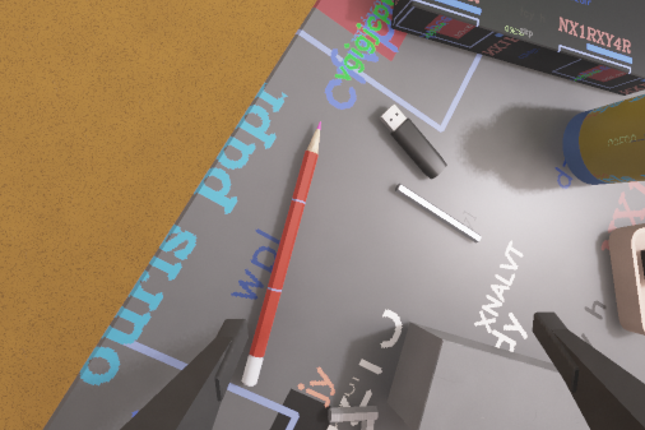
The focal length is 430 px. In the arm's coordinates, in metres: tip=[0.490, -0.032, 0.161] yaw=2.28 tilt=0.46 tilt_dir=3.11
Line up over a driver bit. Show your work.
Driver bit: pixel (437, 212)
Spot straight below the gripper: (333, 289)
Error right in the picture ≈ 0.066 m
Error up in the picture ≈ 0.043 m
Picture right, in the arm's axes = (cos(yaw), sin(yaw)) = (cos(2.28), sin(2.28)) = (-0.651, 0.759)
Picture up, in the arm's axes = (-sin(yaw), cos(yaw)) = (-0.759, -0.651)
Move = error right × picture right + error up × picture up = 0.066 × (-0.651, 0.759) + 0.043 × (-0.759, -0.651) = (-0.076, 0.022) m
Target = tip + move = (0.490, -0.032) + (-0.076, 0.022) = (0.414, -0.010) m
Distance to move = √((-0.076)² + 0.022²) = 0.079 m
Lined up before moving (within 0.02 m)? 0.079 ≥ 0.02, so no
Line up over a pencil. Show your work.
Pencil: pixel (282, 262)
Spot straight below the gripper: (333, 289)
Error right in the picture ≈ -0.030 m
Error up in the picture ≈ 0.018 m
Picture right, in the arm's axes = (cos(yaw), sin(yaw)) = (cos(2.28), sin(2.28)) = (-0.651, 0.759)
Picture up, in the arm's axes = (-sin(yaw), cos(yaw)) = (-0.759, -0.651)
Move = error right × picture right + error up × picture up = -0.030 × (-0.651, 0.759) + 0.018 × (-0.759, -0.651) = (0.006, -0.034) m
Target = tip + move = (0.490, -0.032) + (0.006, -0.034) = (0.496, -0.066) m
Distance to move = √(0.006² + (-0.034)²) = 0.035 m
Lined up before moving (within 0.02 m)? 0.035 ≥ 0.02, so no
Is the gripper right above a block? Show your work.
Block: pixel (490, 400)
Spot straight below the gripper: (333, 289)
Error right in the picture ≈ 0.073 m
Error up in the picture ≈ -0.058 m
Picture right, in the arm's axes = (cos(yaw), sin(yaw)) = (cos(2.28), sin(2.28)) = (-0.651, 0.759)
Picture up, in the arm's axes = (-sin(yaw), cos(yaw)) = (-0.759, -0.651)
Move = error right × picture right + error up × picture up = 0.073 × (-0.651, 0.759) + (-0.058) × (-0.759, -0.651) = (-0.004, 0.093) m
Target = tip + move = (0.490, -0.032) + (-0.004, 0.093) = (0.486, 0.061) m
Distance to move = √((-0.004)² + 0.093²) = 0.093 m
Lined up (within 0.02 m)? 0.093 ≥ 0.02, so no
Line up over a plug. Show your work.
Plug: pixel (413, 142)
Spot straight below the gripper: (333, 289)
Error right in the picture ≈ 0.048 m
Error up in the picture ≈ 0.085 m
Picture right, in the arm's axes = (cos(yaw), sin(yaw)) = (cos(2.28), sin(2.28)) = (-0.651, 0.759)
Picture up, in the arm's axes = (-sin(yaw), cos(yaw)) = (-0.759, -0.651)
Move = error right × picture right + error up × picture up = 0.048 × (-0.651, 0.759) + 0.085 × (-0.759, -0.651) = (-0.096, -0.019) m
Target = tip + move = (0.490, -0.032) + (-0.096, -0.019) = (0.394, -0.051) m
Distance to move = √((-0.096)² + (-0.019)²) = 0.098 m
Lined up before moving (within 0.02 m)? 0.098 ≥ 0.02, so no
